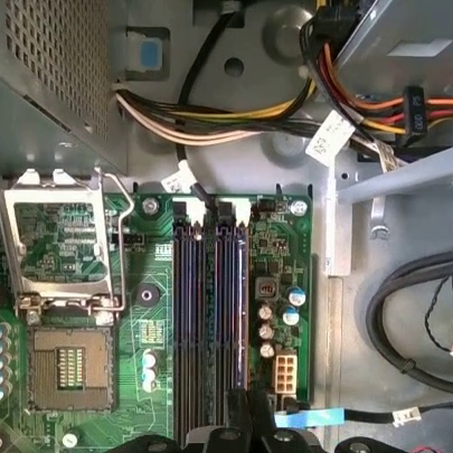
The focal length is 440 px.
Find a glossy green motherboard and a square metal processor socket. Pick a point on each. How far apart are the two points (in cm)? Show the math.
Glossy green motherboard: pixel (149, 296), depth ≈ 21.6 cm
Square metal processor socket: pixel (65, 368), depth ≈ 21.7 cm
Difference across the image ≈ 5.5 cm
Depth difference = 21.7 − 21.6 = 0.1 cm
Distance = √(difference across the image² + depth difference²) = √(5.5² + 0.1²) = 5.5 cm
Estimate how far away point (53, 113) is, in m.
0.116
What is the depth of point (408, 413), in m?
0.218
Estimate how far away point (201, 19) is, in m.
0.219
